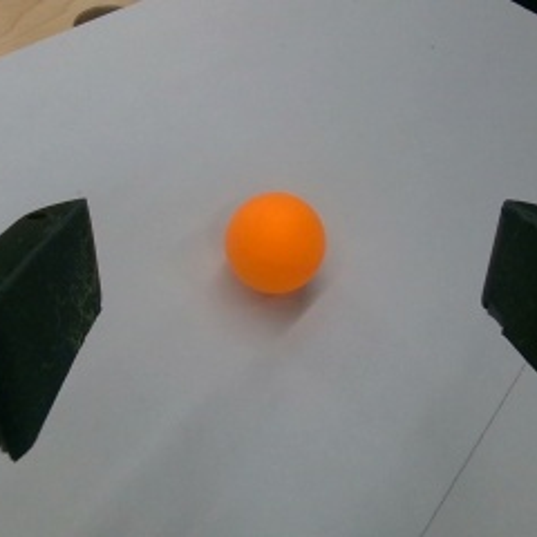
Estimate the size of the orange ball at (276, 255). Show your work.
True span ≈ 3.8 cm
Endpoints: (276, 193), (276, 294)
Span in pixels = 294 − 193 = 101 px
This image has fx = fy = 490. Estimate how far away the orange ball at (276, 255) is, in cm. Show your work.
Distance from the camera = focal length × true span / span in pixels = 490 × 3.8 / 101 = 18.4 cm
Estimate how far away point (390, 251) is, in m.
0.225
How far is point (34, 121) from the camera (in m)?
0.239
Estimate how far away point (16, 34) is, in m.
0.309
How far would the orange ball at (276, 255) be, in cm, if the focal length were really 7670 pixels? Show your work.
Distance from the camera = focal length × true span / span in pixels = 7670 × 3.8 / 101 = 288.6 cm
